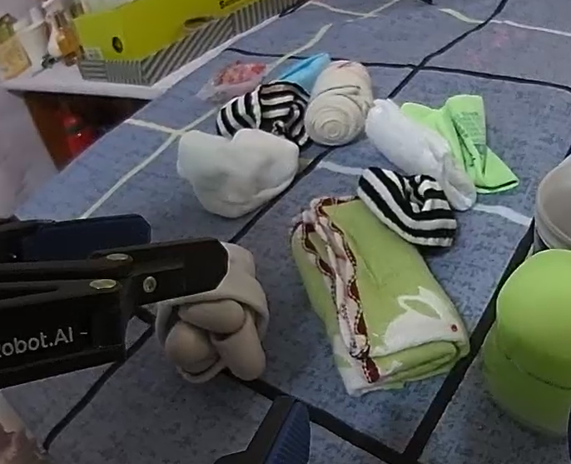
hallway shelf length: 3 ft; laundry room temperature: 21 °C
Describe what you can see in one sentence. Rolled and folded cloth items, including striped bundles and a green towel with a white rabbit on it, lie on a blue-grey surface with dark and pale lines, with a green container at the right and part of a gripper at the left.
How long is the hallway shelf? 3 ft
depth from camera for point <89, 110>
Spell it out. One hundred eleven centimetres.
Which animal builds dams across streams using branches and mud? The beaver
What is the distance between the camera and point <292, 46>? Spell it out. Fifty-seven centimetres.
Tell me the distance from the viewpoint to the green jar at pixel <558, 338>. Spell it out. Fifteen centimetres.
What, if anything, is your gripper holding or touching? Possibly a beige rolled bundle; contact isn't clear
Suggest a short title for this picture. Folded and rolled fabrics on a blue-grey surface
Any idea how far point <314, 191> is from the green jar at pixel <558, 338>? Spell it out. Twenty-two centimetres.
